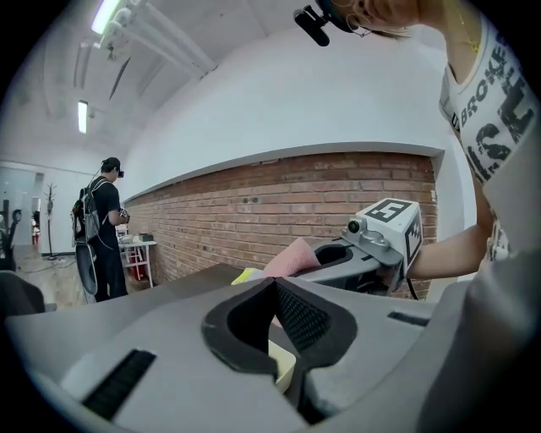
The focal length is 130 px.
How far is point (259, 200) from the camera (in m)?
0.785
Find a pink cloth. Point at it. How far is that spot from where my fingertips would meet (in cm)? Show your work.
Where the fingertips would meet: pixel (280, 272), depth ≈ 11.0 cm
Pink cloth: pixel (297, 257), depth ≈ 13.2 cm
Ahead = object depth - fingertip depth = 13.2 - 11.0 = 2.2 cm
Right of the fingertips ≈ 2.0 cm
Down from the fingertips ≈ -0.6 cm
Straight-line distance = √(ahead² + right² + down²) = √(2.2² + 2.0² + (-0.6)²) = 3.0 cm
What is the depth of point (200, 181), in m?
1.012
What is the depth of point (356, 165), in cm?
57.6
